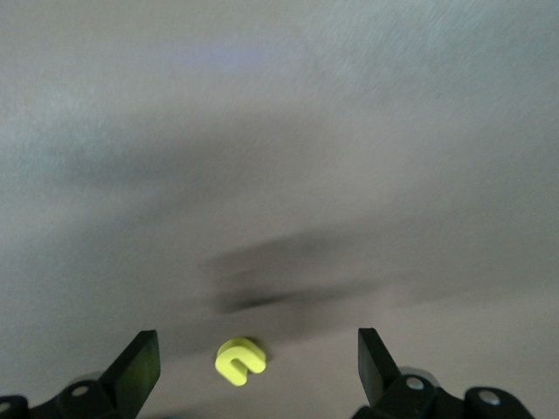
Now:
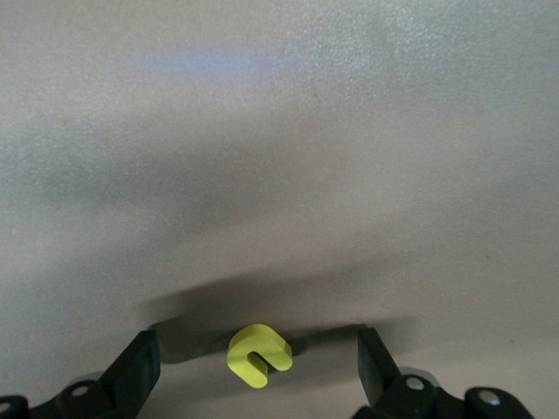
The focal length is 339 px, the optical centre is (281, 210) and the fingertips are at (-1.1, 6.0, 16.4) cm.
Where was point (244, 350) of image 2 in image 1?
[229, 356]
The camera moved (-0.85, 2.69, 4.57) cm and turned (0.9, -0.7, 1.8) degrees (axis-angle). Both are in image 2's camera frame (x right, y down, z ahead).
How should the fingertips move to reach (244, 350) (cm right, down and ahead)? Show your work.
In image 1: (229, 356)
Lens distortion: small
With the camera's turn undone = (229, 356) rotated by (-0.9, 0.7, -1.8) degrees = (238, 364)
Disparity in y = 364 - 350 = 14 px
Pixels from centre = 364 - 210 = 154 px
Depth = (focal length * move down - pixels from centre * move ahead) / disparity = (339 * 2.69 - 154 * 4.57) / 14 = (911.91 - 703.78) / 14 = 208.13 / 14 = 14.9 cm
Right of the camera = (x - centre x) * depth / focal length = (244 - 281) * 14.9 / 339 = -1.6 cm
Down from the camera = (y - centre y) * depth / focal length = (350 - 210) * 14.9 / 339 = 6.2 cm
Offset = (right, down, depth) - fingertips = (-1.6, 6.2, 14.9) - (-1.1, 6.0, 16.4) = (-0.5, 0.2, -1.5) cm
Would the fingertips close on that exact spot? yes
